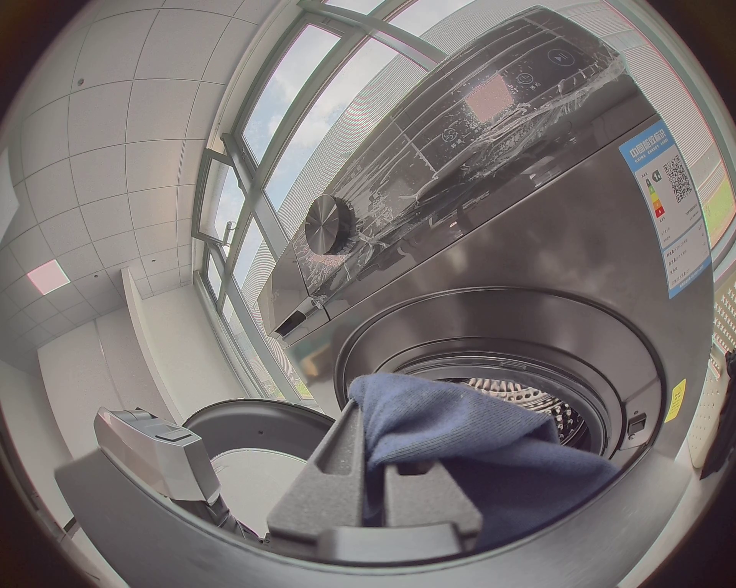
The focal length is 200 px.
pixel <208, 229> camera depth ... 230cm
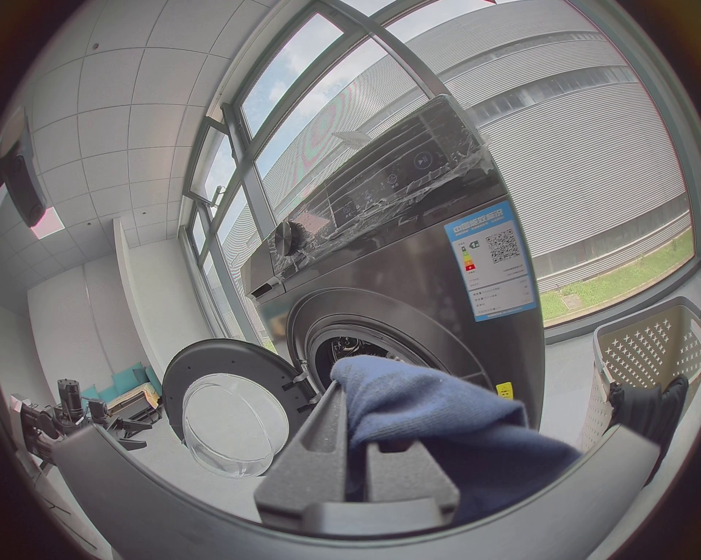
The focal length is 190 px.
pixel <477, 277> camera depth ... 17cm
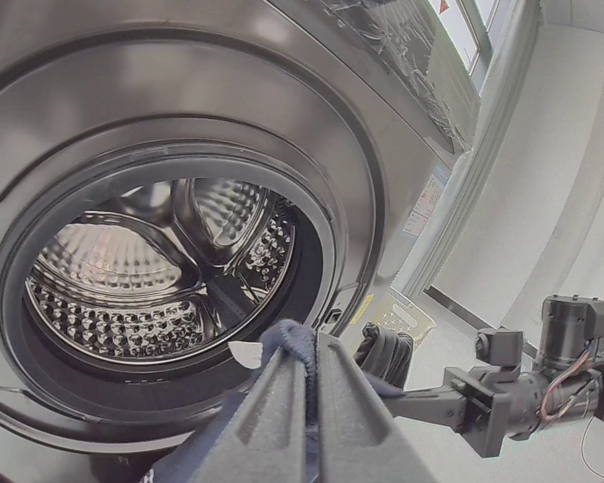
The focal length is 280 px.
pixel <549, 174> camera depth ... 174cm
